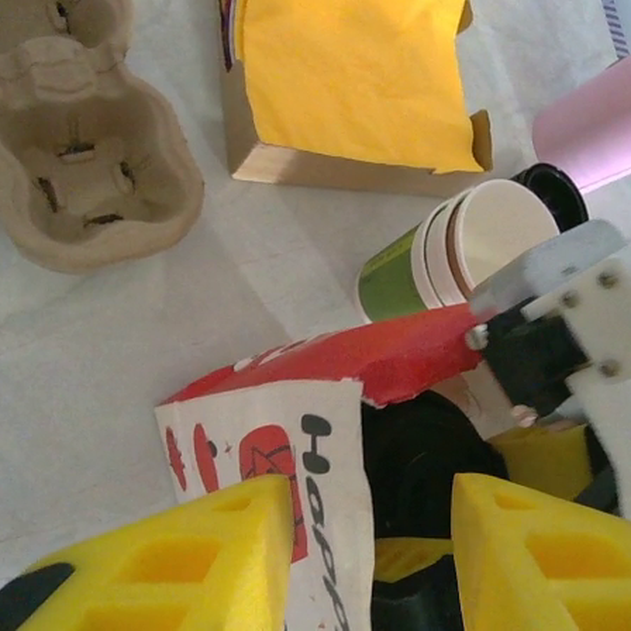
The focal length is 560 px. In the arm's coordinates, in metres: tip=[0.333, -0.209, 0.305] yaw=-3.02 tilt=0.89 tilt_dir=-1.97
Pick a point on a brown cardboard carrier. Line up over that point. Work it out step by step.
Brown cardboard carrier: pixel (88, 172)
Spot straight below the gripper: (114, 471)
Error right in the picture ≈ -0.038 m
Error up in the picture ≈ 0.173 m
Picture right, in the arm's axes = (cos(yaw), sin(yaw)) = (cos(-3.02), sin(-3.02)) = (-0.993, -0.121)
Picture up, in the arm's axes = (-sin(yaw), cos(yaw)) = (0.121, -0.993)
Move = error right · picture right + error up · picture up = -0.038 · (-0.993, -0.121) + 0.173 · (0.121, -0.993) = (0.059, -0.167) m
New position = tip + move = (0.333, -0.209) + (0.059, -0.167) = (0.392, -0.376) m
Length of the move = √(0.059² + (-0.167)²) = 0.177 m
Lined up before moving (within 0.02 m)? 0.177 ≥ 0.02, so no
